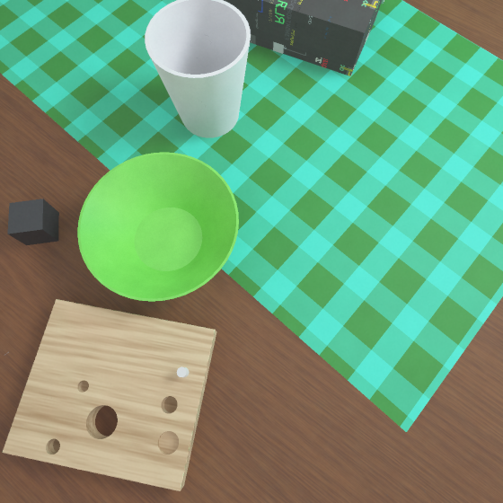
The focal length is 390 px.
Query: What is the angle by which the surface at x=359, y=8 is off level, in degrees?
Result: about 0 degrees
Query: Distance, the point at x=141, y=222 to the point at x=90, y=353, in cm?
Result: about 11.4 cm
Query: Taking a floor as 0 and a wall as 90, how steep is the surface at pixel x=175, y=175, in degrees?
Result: about 50 degrees
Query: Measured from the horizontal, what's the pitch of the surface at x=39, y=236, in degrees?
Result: about 90 degrees
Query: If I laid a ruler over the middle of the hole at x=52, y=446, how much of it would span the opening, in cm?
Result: about 1.0 cm
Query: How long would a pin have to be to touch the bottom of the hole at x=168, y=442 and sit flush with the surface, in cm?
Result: about 0.4 cm
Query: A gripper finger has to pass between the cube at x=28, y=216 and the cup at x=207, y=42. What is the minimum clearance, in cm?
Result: about 13.5 cm
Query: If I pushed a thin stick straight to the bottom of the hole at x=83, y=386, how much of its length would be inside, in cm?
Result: about 0.7 cm
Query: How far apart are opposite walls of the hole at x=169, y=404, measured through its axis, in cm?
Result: about 1.2 cm
